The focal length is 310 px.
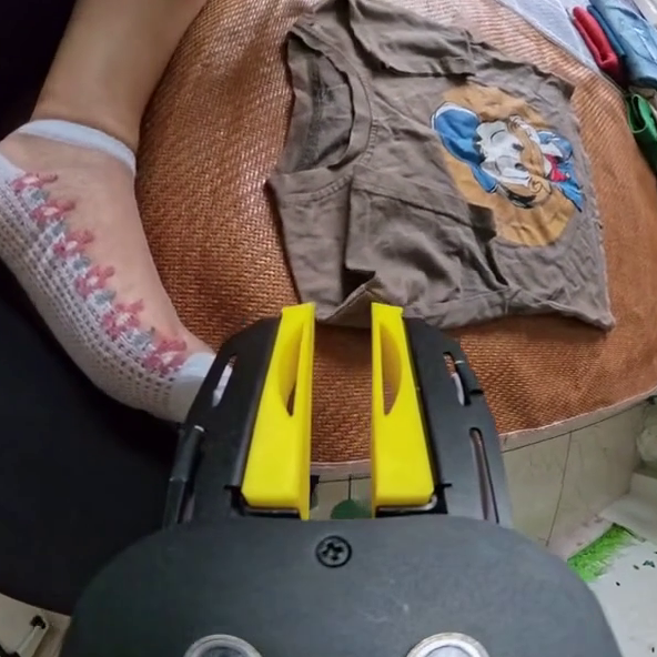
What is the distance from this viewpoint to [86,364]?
0.469 feet

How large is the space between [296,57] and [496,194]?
232 mm

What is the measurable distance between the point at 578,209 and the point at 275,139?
0.37 metres

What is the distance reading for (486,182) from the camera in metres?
0.26

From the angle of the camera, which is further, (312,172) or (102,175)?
(312,172)

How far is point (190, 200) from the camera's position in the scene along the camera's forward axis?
19.7 centimetres

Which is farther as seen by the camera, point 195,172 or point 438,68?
point 438,68

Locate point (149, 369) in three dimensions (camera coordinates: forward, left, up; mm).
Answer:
(144, 91, -21)

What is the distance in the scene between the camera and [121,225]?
157 millimetres

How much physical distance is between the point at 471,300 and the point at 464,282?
1.6 cm

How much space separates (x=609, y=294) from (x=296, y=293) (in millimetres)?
440

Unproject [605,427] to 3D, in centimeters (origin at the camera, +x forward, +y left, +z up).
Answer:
(107.0, -129.8, -49.8)

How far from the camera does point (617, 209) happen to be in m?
0.35

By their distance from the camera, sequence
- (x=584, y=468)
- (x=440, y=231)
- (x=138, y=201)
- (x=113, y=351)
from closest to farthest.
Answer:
(x=113, y=351) → (x=138, y=201) → (x=440, y=231) → (x=584, y=468)

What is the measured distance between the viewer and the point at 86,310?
0.13 m

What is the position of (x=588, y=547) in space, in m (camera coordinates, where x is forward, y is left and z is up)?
(0.962, -1.239, -1.115)

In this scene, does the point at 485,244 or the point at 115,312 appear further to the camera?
the point at 485,244

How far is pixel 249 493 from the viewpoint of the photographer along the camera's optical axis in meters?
0.06

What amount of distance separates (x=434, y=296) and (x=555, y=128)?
1.120 ft

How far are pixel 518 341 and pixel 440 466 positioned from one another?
10.46 inches

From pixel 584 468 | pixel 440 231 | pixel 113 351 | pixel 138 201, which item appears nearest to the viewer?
pixel 113 351

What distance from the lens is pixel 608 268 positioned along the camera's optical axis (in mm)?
331

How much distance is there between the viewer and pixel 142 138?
0.19 meters
